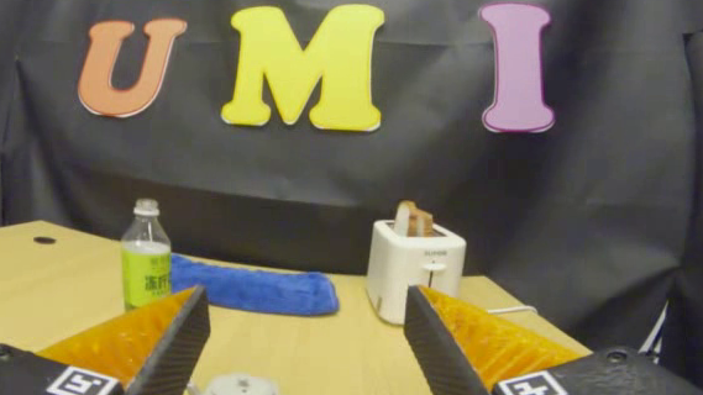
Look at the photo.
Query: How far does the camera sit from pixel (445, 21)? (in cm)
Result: Roughly 76.3cm.
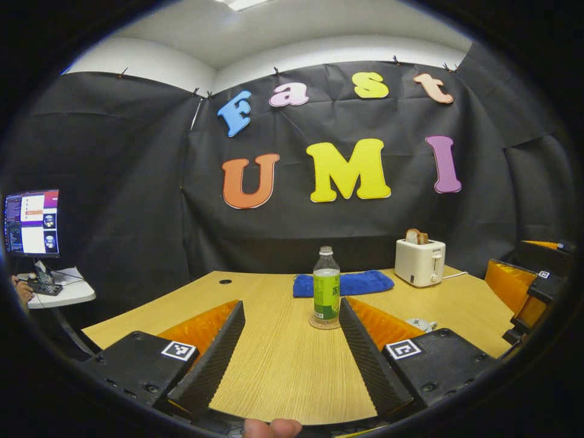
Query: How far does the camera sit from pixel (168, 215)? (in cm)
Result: Roughly 84.4cm.
